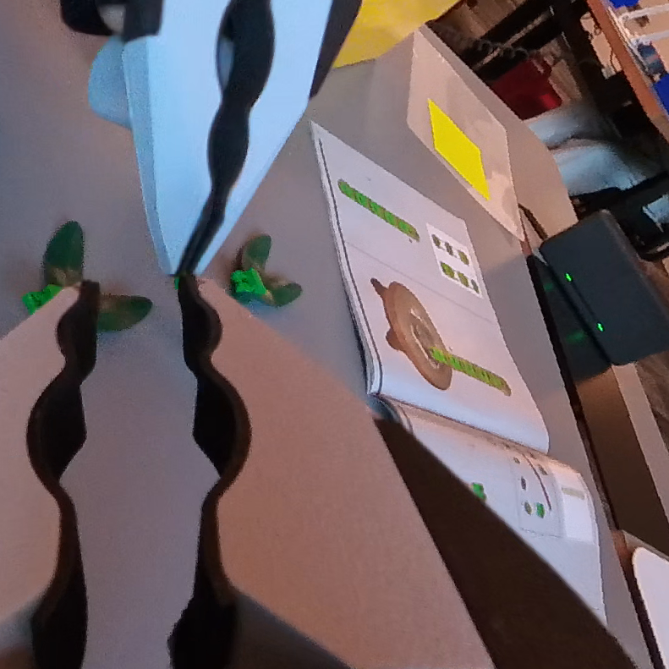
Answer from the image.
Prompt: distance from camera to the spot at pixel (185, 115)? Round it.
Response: About 7 inches.

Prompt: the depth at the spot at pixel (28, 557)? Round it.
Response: About 3 inches.

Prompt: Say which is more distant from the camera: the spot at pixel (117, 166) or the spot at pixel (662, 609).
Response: It's the spot at pixel (662, 609).

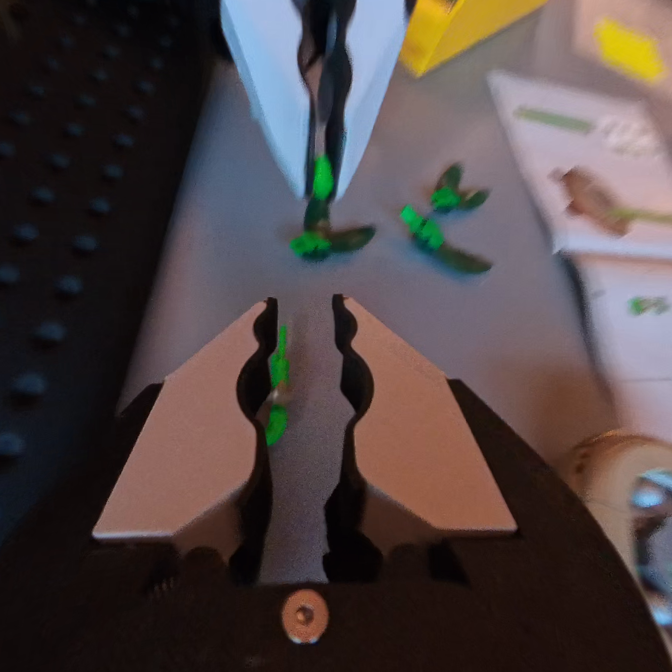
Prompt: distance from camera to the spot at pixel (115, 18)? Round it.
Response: About 9 inches.

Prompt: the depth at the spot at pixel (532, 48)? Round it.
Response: About 16 inches.

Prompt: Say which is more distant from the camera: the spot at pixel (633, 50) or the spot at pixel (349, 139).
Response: It's the spot at pixel (633, 50).

